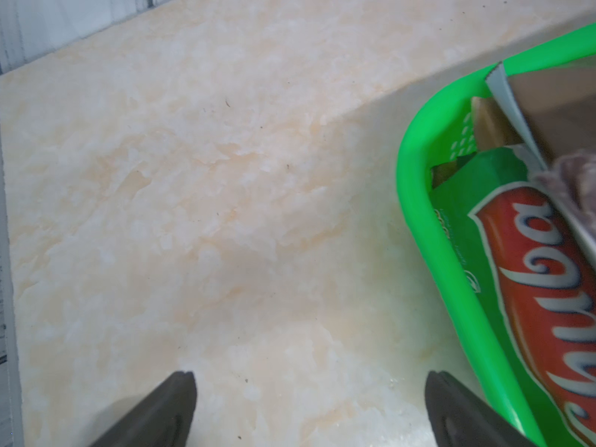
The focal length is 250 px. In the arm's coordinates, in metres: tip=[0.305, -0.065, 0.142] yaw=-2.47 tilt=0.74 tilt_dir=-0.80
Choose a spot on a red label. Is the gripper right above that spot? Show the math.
Red label: pixel (577, 351)
Spot straight below the gripper: (314, 337)
Error right in the picture: about 0.127 m
Error up in the picture: about 0.005 m, ignoring height (the point only appears below the landing spot because of the viewpoint)
Picture right, in the arm's axes = (cos(yaw), sin(yaw)) = (cos(-2.47), sin(-2.47)) = (-0.783, -0.622)
Picture up, in the arm's axes = (-sin(yaw), cos(yaw)) = (0.622, -0.783)
Move = error right * picture right + error up * picture up = 0.127 * (-0.783, -0.622) + 0.005 * (0.622, -0.783) = (-0.096, -0.083) m
Goal = tip + move = (0.305, -0.065) + (-0.096, -0.083) = (0.209, -0.148) m
Length of the move = sqrt((-0.096)^2 + (-0.083)^2) = 0.127 m
Lined up (within 0.02 m)? 0.127 >= 0.02, so no
